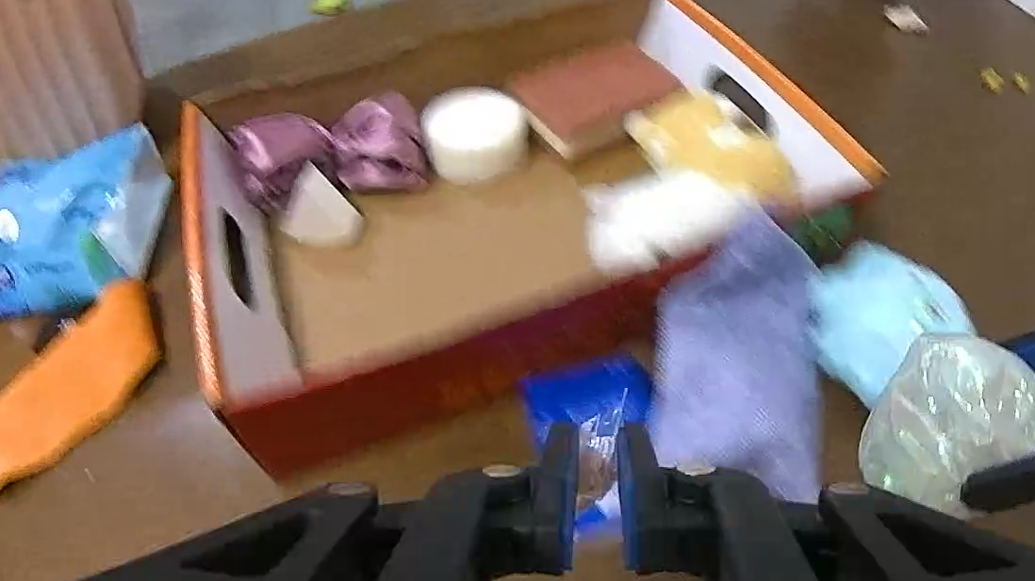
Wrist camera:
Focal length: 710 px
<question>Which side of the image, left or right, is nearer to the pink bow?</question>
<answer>left</answer>
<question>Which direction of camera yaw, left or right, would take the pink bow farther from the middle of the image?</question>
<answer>right</answer>
